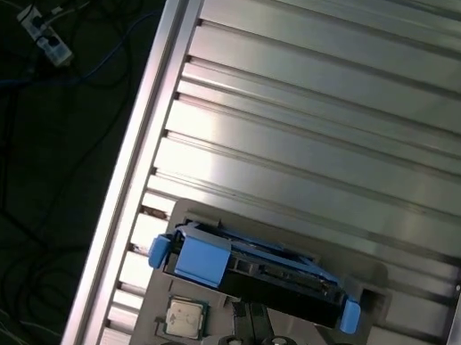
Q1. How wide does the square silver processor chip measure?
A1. ~0.036m

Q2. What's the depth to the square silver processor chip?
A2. ~0.329m

